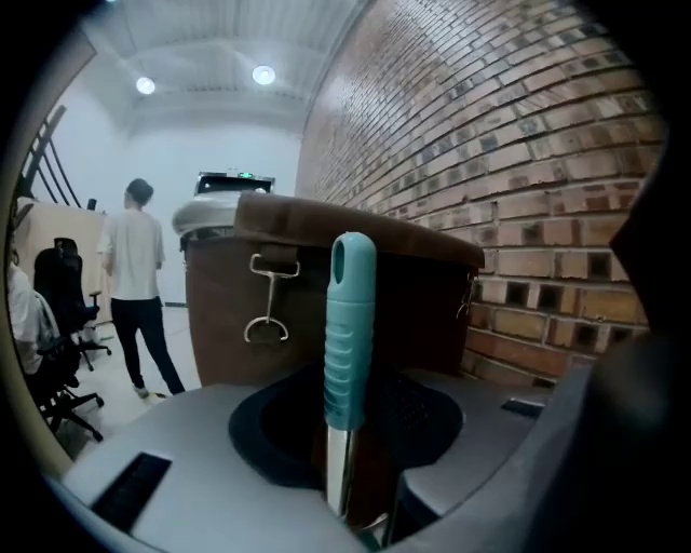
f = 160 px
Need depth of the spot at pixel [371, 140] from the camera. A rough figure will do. 0.70 m
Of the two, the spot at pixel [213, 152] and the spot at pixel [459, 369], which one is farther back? the spot at pixel [213, 152]
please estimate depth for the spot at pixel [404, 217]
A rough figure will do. 0.53 m
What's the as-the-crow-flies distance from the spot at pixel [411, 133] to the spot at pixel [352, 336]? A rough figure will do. 0.73 m
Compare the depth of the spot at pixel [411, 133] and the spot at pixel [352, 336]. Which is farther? the spot at pixel [411, 133]
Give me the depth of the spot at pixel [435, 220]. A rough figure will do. 0.42 m
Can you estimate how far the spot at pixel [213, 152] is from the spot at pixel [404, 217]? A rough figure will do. 4.40 m
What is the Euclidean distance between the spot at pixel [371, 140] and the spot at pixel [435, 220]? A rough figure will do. 0.63 m
